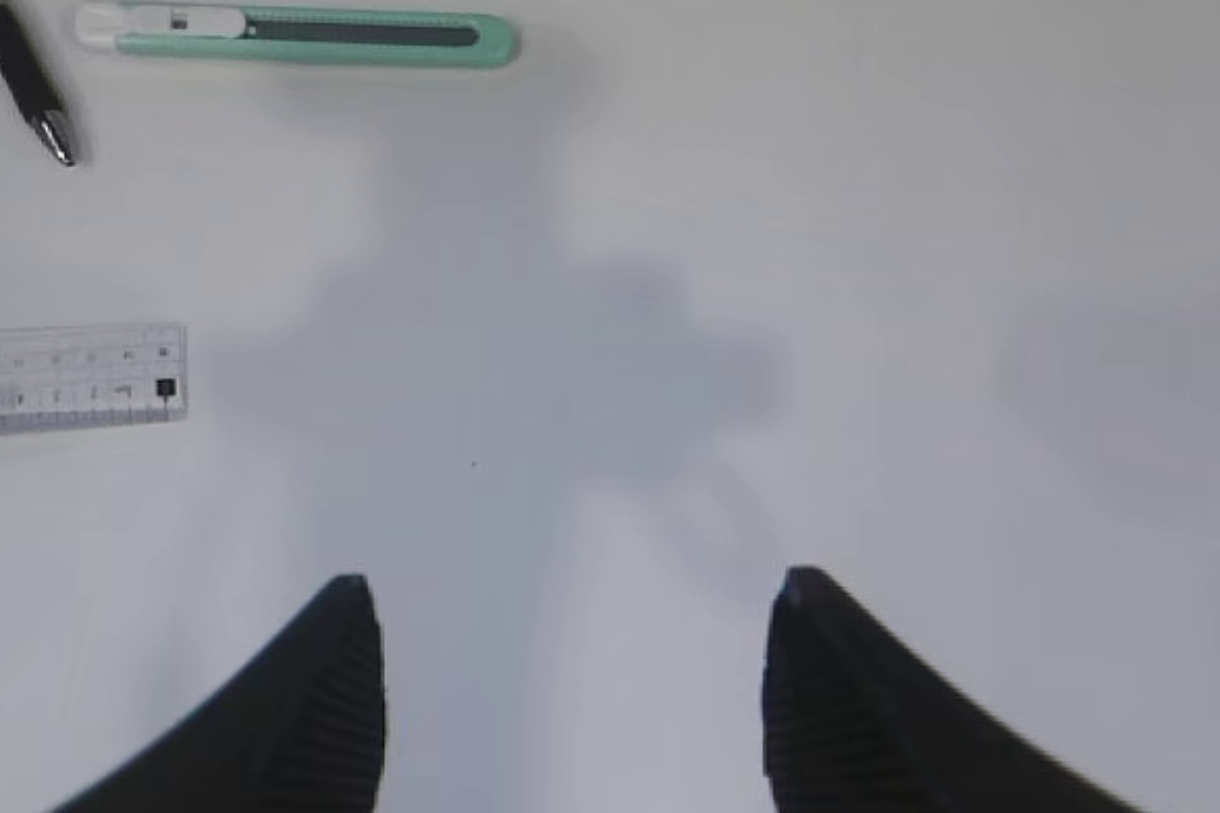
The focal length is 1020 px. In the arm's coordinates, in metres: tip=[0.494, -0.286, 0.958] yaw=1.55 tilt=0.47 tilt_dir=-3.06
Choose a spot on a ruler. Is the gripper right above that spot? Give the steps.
Ruler: pixel (98, 375)
Spot straight below the gripper: (584, 500)
Offset right in the picture ≈ -0.143 m
Offset up in the picture ≈ 0.037 m
Picture right, in the arm's axes = (cos(yaw), sin(yaw)) = (cos(1.55), sin(1.55)) = (0.021, 1.000)
Picture up, in the arm's axes = (-sin(yaw), cos(yaw)) = (-1.000, 0.021)
Move = offset right × picture right + offset up × picture up = -0.143 × (0.021, 1.000) + 0.037 × (-1.000, 0.021) = (-0.040, -0.142) m
Goal = tip + move = (0.494, -0.286) + (-0.040, -0.142) = (0.454, -0.428) m
Length of the move = √((-0.040)² + (-0.142)²) = 0.148 m
Lined up (within 0.02 m)? 0.148 ≥ 0.02, so no
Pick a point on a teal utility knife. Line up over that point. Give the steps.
Teal utility knife: pixel (319, 36)
Spot straight below the gripper: (584, 500)
Offset right in the picture ≈ -0.079 m
Offset up in the picture ≈ 0.139 m
Picture right, in the arm's axes = (cos(yaw), sin(yaw)) = (cos(1.55), sin(1.55)) = (0.021, 1.000)
Picture up, in the arm's axes = (-sin(yaw), cos(yaw)) = (-1.000, 0.021)
Move = offset right × picture right + offset up × picture up = -0.079 × (0.021, 1.000) + 0.139 × (-1.000, 0.021) = (-0.141, -0.076) m
Goal = tip + move = (0.494, -0.286) + (-0.141, -0.076) = (0.353, -0.362) m
Length of the move = √((-0.141)² + (-0.076)²) = 0.160 m
Lined up already (within 0.02 m)? 0.160 ≥ 0.02, so no
